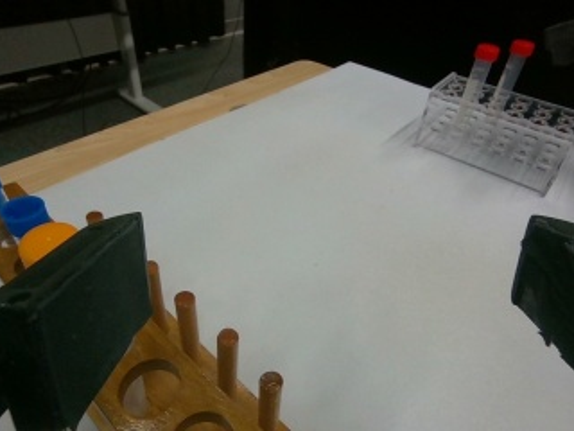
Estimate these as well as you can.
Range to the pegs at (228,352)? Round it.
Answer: 18 cm
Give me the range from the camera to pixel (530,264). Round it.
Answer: 8 cm
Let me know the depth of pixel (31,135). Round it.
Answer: 157 cm
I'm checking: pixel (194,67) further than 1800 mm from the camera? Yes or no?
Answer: yes
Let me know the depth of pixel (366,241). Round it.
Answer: 34 cm
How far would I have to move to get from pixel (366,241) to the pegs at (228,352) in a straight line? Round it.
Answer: 19 cm
